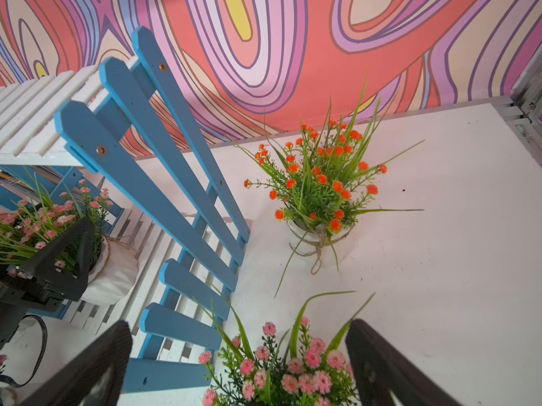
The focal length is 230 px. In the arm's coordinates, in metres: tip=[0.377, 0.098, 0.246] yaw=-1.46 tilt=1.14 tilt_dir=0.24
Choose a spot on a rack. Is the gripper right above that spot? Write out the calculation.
Rack: pixel (159, 143)
Going straight down, the gripper lands at: (276, 357)
Error right in the image ≈ -0.068 m
Error up in the image ≈ 0.126 m
Image right, in the arm's axes = (cos(yaw), sin(yaw)) = (cos(-1.46), sin(-1.46)) = (0.111, -0.994)
Image up, in the arm's axes = (-sin(yaw), cos(yaw)) = (0.994, 0.111)
Move = error right × image right + error up × image up = -0.068 × (0.111, -0.994) + 0.126 × (0.994, 0.111) = (0.118, 0.082) m
Target = tip + move = (0.377, 0.098) + (0.118, 0.082) = (0.495, 0.180) m
Length of the move = √(0.118² + 0.082²) = 0.144 m
Lined up (within 0.02 m)? 0.144 ≥ 0.02, so no
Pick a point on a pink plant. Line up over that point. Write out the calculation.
Pink plant: pixel (43, 221)
Going straight down, the gripper lands at: (276, 357)
Error right in the image ≈ -0.257 m
Error up in the image ≈ 0.126 m
Image right, in the arm's axes = (cos(yaw), sin(yaw)) = (cos(-1.46), sin(-1.46)) = (0.111, -0.994)
Image up, in the arm's axes = (-sin(yaw), cos(yaw)) = (0.994, 0.111)
Move = error right × image right + error up × image up = -0.257 × (0.111, -0.994) + 0.126 × (0.994, 0.111) = (0.097, 0.269) m
Target = tip + move = (0.377, 0.098) + (0.097, 0.269) = (0.474, 0.367) m
Length of the move = √(0.097² + 0.269²) = 0.286 m
Lined up before moving (within 0.02 m)? 0.286 ≥ 0.02, so no
